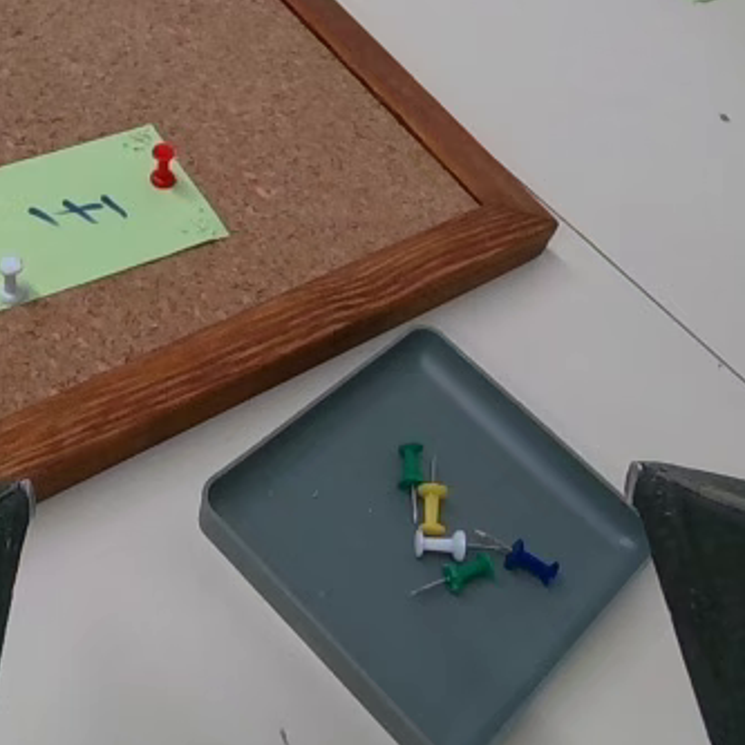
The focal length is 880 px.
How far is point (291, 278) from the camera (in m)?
0.255
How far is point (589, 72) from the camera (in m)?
0.351
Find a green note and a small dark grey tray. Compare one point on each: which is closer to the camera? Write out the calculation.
Green note: at (79, 213), depth ≈ 25.3 cm
Small dark grey tray: at (309, 511), depth ≈ 22.4 cm
Compare the depths: 22.4 < 25.3
Closer to the camera: small dark grey tray
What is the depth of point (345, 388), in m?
0.240
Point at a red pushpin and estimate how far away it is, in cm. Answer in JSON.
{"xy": [164, 180], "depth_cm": 26.2}
